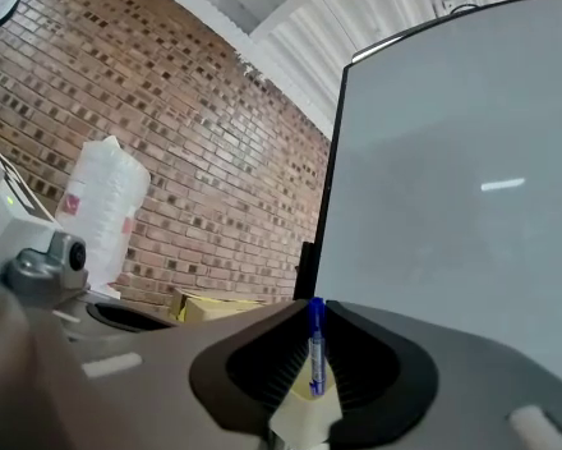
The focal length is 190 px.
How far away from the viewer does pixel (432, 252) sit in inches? Estimated at 7.9 in.
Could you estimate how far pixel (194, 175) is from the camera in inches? 39.9 in.
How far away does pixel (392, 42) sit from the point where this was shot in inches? 13.5 in, roughly.
